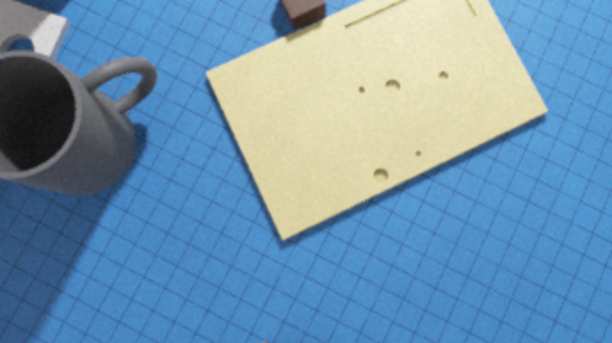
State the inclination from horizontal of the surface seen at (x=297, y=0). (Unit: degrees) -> 1
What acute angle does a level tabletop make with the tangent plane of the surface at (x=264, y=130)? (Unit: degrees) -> 0
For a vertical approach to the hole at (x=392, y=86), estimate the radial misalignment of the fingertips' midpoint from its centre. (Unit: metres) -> 0.154
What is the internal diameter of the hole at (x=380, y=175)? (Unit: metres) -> 0.010
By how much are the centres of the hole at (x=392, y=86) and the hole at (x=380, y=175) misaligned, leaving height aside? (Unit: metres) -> 0.061
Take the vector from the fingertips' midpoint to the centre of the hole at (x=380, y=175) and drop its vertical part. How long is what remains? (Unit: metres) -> 0.093
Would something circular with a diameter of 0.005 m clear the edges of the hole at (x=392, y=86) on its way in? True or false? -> true
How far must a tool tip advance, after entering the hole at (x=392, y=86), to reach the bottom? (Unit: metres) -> 0.005
